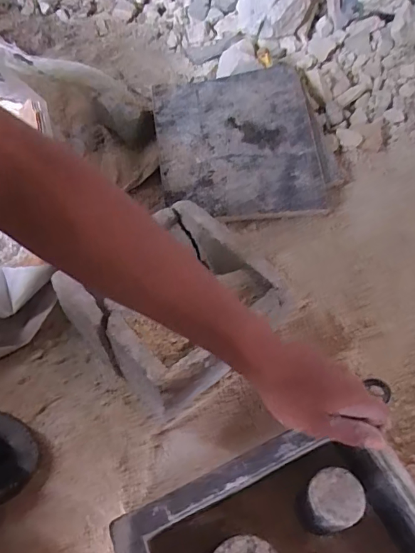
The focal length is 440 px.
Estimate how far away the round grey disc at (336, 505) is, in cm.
38.5
